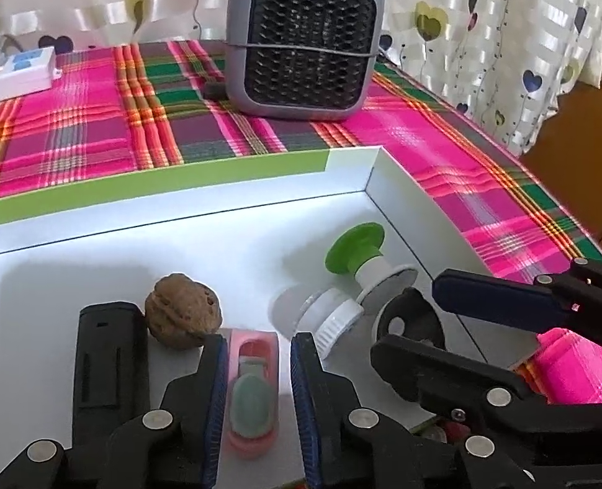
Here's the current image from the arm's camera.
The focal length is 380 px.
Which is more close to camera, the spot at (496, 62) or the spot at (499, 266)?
The spot at (499, 266).
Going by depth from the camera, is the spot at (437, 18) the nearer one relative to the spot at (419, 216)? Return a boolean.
False
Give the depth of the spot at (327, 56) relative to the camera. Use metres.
0.262 meters.
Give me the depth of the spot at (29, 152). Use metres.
0.217 meters.
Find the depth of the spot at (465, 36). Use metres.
0.633 meters.
